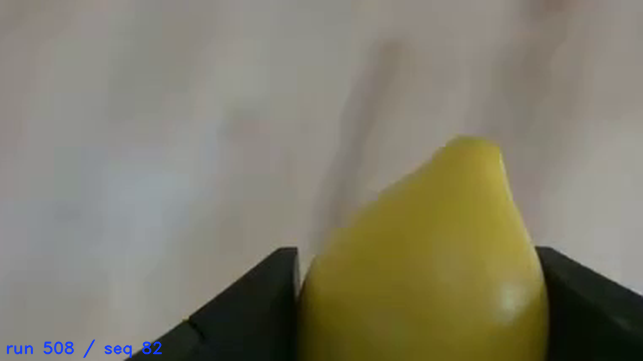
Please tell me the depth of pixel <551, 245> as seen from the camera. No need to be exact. Approximately 20 cm
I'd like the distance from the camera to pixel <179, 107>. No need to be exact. Approximately 17 cm
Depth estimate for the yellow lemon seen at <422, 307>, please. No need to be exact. Approximately 8 cm
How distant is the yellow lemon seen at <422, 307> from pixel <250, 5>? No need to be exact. Approximately 13 cm
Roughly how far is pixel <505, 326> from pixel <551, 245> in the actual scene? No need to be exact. Approximately 13 cm
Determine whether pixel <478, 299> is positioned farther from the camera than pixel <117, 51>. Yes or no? No
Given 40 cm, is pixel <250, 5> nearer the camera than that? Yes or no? Yes
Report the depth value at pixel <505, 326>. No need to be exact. Approximately 8 cm
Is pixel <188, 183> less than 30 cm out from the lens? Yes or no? Yes
